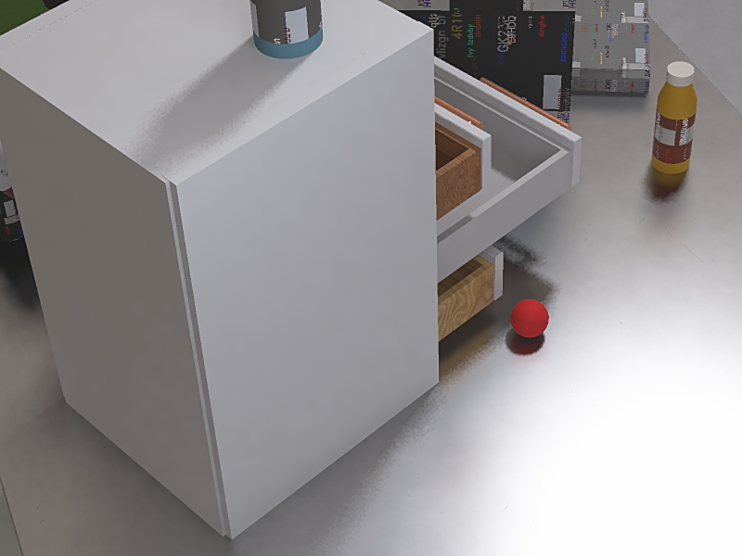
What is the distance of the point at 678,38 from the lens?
360.3cm

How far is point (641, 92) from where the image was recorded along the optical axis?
200.4cm

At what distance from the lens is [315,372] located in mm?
1492

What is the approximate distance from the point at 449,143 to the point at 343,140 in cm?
25.0

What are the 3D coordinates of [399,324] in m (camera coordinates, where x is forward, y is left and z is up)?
(1.556, -0.027, -0.045)

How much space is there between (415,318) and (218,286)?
29.7cm

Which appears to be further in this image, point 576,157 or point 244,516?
point 576,157

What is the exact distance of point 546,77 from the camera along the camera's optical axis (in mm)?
1907

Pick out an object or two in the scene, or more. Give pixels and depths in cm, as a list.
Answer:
- ball (530, 318): 167.8 cm

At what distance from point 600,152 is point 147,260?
0.76 meters

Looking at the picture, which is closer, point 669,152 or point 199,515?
point 199,515

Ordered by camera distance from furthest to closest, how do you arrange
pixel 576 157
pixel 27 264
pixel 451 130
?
1. pixel 27 264
2. pixel 576 157
3. pixel 451 130

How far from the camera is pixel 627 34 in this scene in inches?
80.18

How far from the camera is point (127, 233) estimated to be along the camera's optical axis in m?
1.33

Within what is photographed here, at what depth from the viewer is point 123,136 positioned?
127.9cm

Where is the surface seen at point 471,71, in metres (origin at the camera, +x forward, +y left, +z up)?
(1.909, -0.118, 0.241)

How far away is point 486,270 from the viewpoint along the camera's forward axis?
1681 millimetres

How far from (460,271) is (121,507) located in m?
0.43
